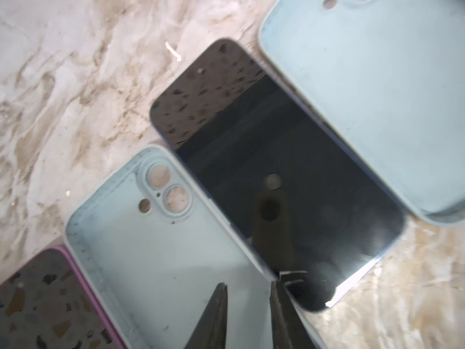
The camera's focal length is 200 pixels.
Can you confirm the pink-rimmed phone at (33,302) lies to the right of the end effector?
no

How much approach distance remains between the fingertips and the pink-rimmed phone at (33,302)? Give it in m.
0.008

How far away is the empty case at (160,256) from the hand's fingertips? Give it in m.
0.055

